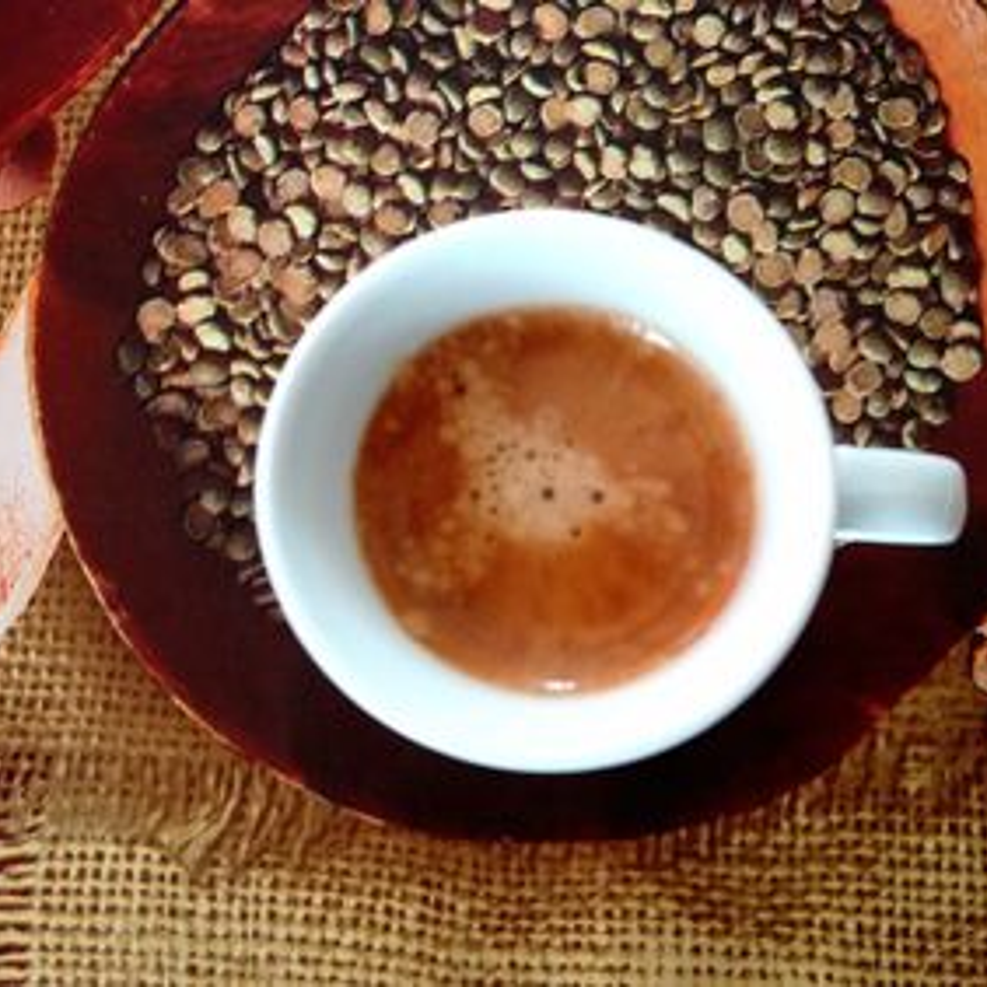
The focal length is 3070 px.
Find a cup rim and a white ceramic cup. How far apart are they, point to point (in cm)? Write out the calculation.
Cup rim: at (586, 701), depth ~ 36.3 cm
White ceramic cup: at (712, 344), depth ~ 36.7 cm
Gap in the image plane ~ 4.5 cm
Depth gap = 36.7 - 36.3 = 0.4 cm
Distance = sqrt(gap in the image plane**2 + depth gap**2) = sqrt(4.5**2 + 0.4**2) = 4.5 cm
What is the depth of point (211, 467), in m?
0.382
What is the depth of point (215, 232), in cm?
38.7
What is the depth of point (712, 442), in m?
0.373
